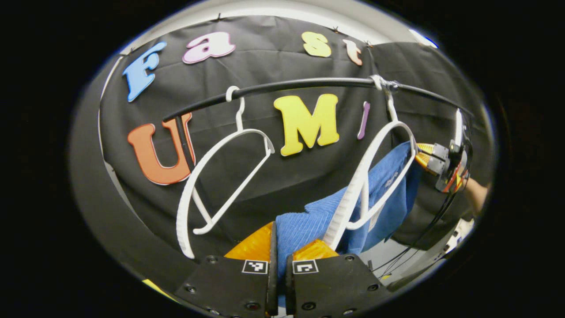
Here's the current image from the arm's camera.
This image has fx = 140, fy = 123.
the point at 224,219 distance from lens: 57.0 cm
depth reading for the point at 183,172: 43.3 cm
the point at 223,135 depth: 46.5 cm
true distance the point at 165,165 to the point at 183,172: 8.7 cm
